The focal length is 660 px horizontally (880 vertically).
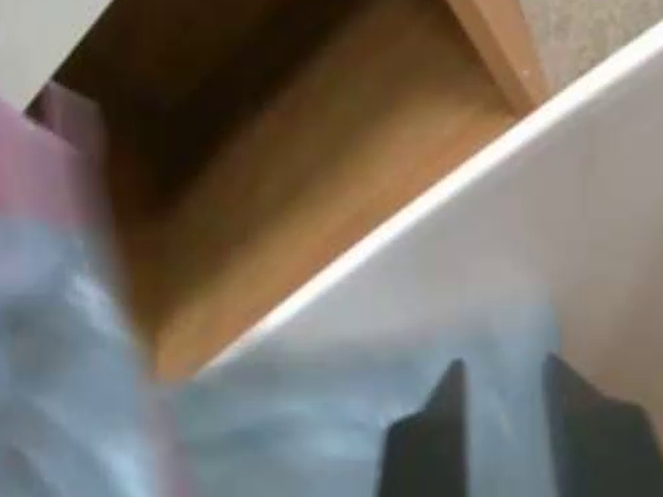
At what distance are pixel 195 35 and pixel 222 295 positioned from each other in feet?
0.812

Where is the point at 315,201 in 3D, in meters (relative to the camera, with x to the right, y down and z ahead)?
(-0.011, -0.028, 0.556)

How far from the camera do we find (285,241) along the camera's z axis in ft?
1.847

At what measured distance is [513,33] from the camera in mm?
480

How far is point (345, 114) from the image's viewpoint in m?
0.572

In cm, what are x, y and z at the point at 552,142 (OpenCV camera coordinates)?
(5.9, -2.2, 17.1)

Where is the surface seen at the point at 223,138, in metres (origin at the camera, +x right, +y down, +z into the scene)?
(-0.101, -0.079, 0.685)

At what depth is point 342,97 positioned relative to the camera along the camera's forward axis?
1.908 feet

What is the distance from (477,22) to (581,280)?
8.91 inches

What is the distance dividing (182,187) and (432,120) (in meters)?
0.303

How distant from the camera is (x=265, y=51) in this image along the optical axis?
691 mm

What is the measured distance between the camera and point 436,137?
19.24 inches

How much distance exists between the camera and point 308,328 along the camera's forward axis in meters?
0.205

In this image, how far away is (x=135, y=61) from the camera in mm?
753

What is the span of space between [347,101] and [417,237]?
15.49 inches

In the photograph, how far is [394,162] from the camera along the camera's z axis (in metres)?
0.508
